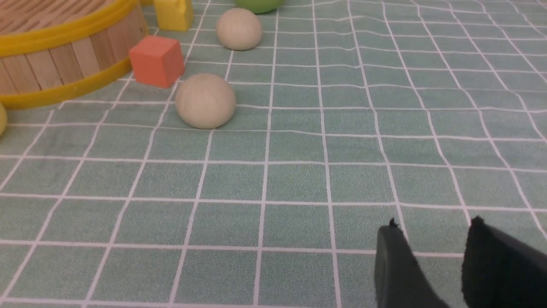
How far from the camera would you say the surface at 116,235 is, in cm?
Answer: Around 25.5 cm.
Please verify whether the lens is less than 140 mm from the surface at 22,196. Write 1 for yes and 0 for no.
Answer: 0
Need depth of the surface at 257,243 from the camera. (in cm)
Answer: Around 24.2 cm.
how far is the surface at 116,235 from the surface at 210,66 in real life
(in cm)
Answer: Around 22.6 cm.
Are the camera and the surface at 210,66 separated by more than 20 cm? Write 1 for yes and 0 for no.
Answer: 1
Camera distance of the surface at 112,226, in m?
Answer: Around 0.262 m.
